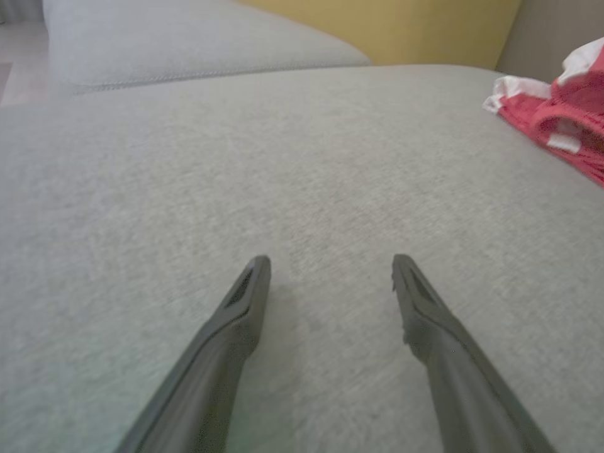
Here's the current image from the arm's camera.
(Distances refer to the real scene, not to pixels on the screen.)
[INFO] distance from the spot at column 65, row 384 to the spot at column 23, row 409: 1.3 centimeters
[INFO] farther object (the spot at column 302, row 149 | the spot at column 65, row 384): the spot at column 302, row 149
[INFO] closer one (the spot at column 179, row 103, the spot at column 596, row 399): the spot at column 596, row 399
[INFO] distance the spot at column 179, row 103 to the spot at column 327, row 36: 46.8 centimeters
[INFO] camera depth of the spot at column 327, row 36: 64.3 centimeters
